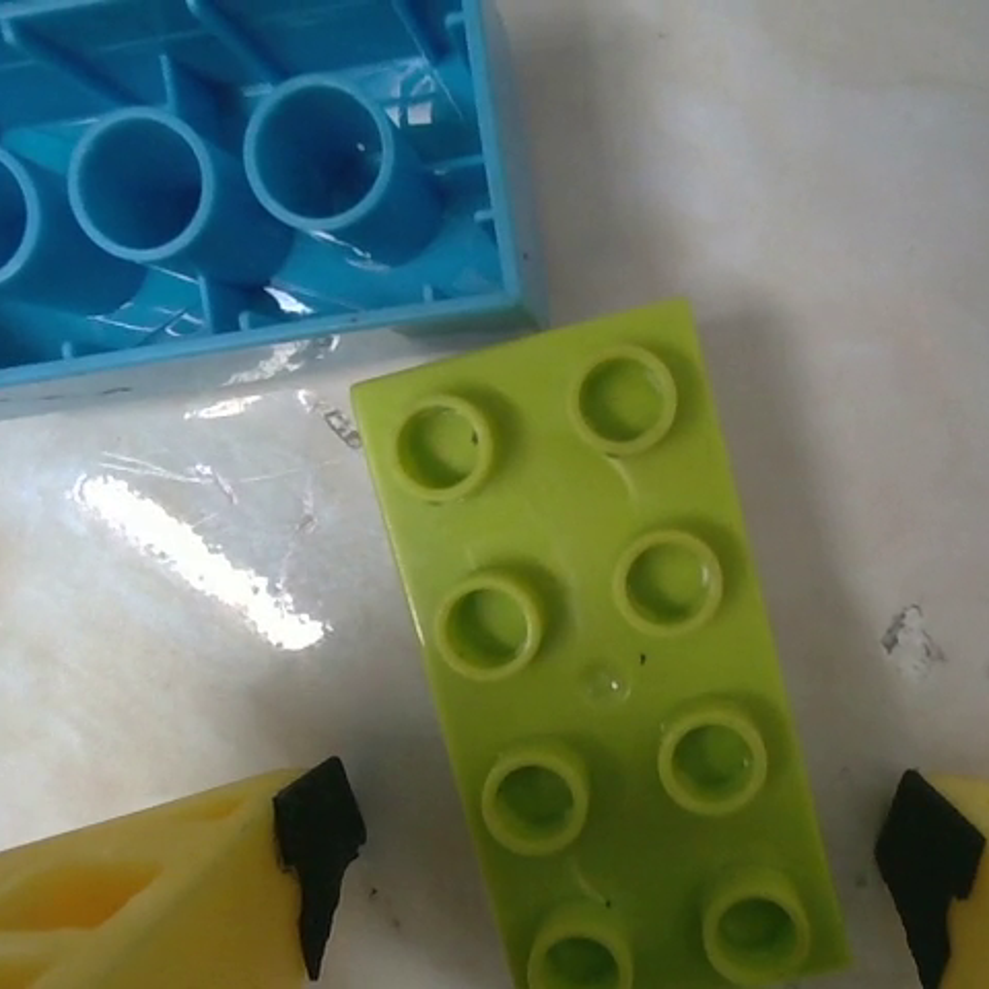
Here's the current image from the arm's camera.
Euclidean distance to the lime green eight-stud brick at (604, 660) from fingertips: 3 cm
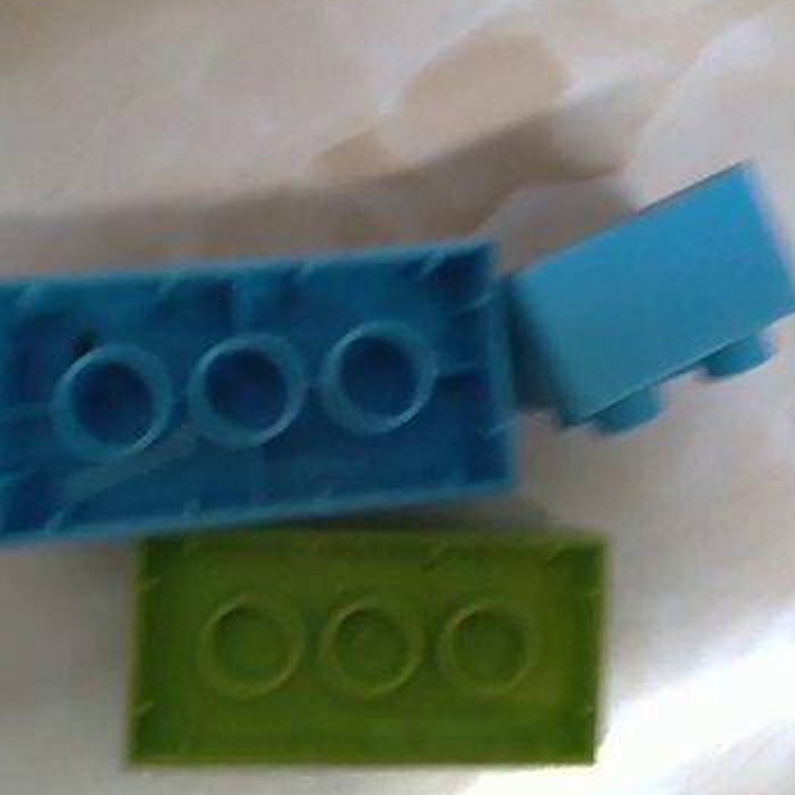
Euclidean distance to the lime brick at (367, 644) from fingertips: 3 cm
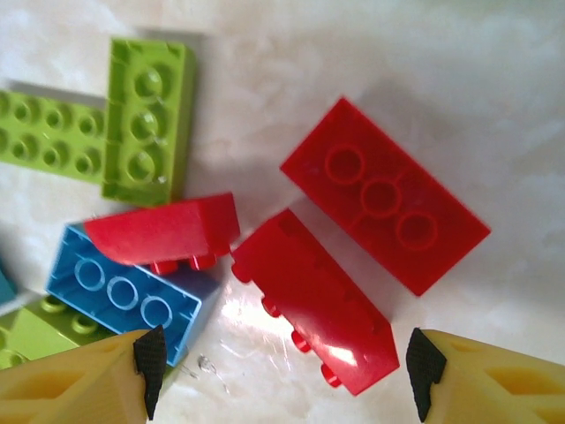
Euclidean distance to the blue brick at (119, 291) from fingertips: 8 cm
